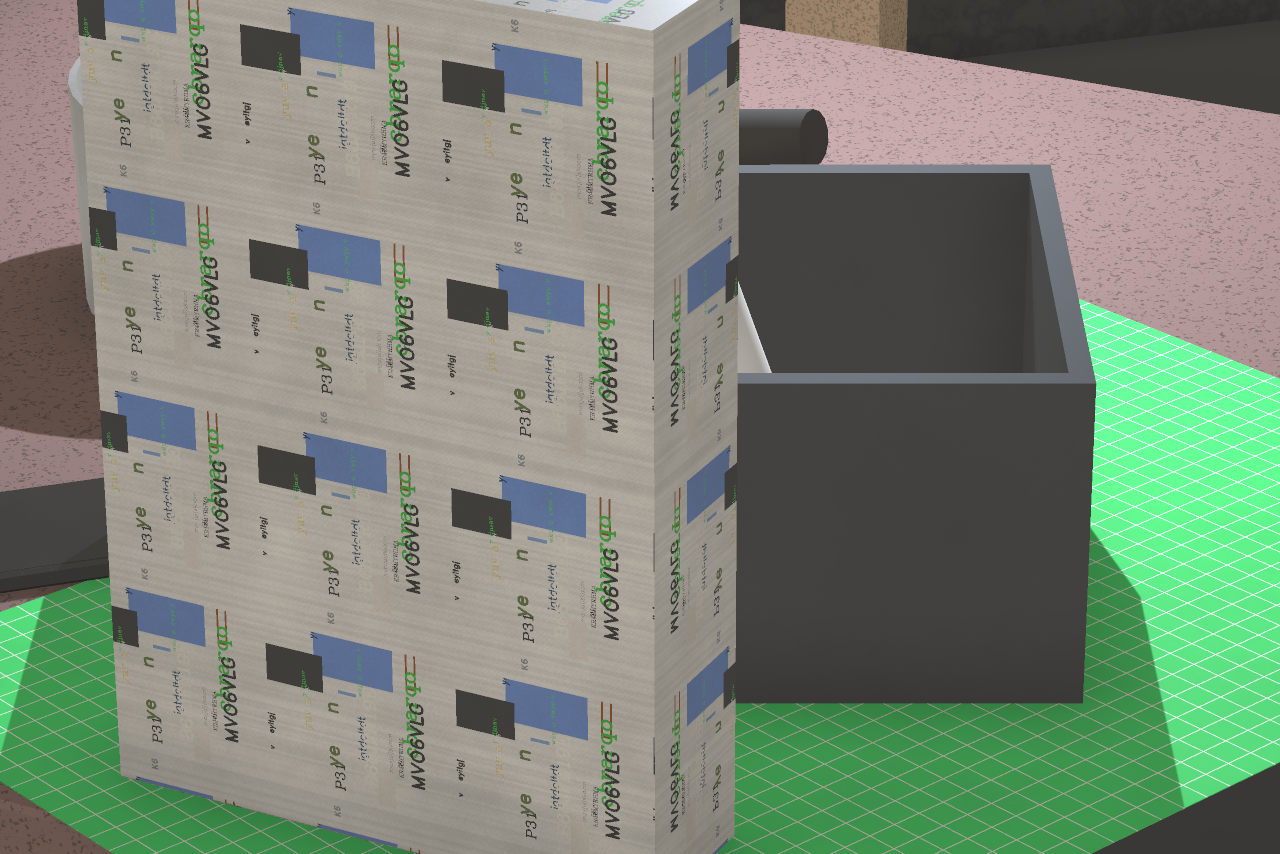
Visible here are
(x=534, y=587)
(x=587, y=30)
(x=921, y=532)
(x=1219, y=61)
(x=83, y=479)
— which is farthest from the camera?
(x=1219, y=61)

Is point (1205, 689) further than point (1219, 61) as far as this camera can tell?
No

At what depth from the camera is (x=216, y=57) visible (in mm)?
1396

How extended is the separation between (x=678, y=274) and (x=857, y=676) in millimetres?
248

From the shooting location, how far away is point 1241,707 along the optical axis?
1568 mm

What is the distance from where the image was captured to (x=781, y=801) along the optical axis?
1.509 meters

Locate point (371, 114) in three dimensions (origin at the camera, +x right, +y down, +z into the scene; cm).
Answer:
(-8.1, -9.4, 137.7)

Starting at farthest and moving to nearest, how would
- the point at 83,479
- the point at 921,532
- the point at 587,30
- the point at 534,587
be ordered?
the point at 83,479 → the point at 921,532 → the point at 534,587 → the point at 587,30

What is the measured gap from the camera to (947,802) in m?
1.508

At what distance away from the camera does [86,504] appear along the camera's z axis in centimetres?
169.9

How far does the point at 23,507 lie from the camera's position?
1.696m

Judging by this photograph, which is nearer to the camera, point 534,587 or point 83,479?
point 534,587

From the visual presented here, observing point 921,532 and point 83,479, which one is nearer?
point 921,532

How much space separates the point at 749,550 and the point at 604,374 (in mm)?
190

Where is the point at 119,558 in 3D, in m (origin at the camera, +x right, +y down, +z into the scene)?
(-0.169, 0.043, 1.489)

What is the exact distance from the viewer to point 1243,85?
4.447m

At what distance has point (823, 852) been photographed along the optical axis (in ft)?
4.852

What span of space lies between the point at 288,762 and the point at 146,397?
129 mm

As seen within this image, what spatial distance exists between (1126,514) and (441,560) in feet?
1.214

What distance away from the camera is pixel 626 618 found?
1.403 m

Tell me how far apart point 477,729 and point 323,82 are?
0.704 ft

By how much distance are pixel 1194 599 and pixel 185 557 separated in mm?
384

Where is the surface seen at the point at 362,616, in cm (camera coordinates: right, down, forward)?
(-8.8, 6.0, 145.1)
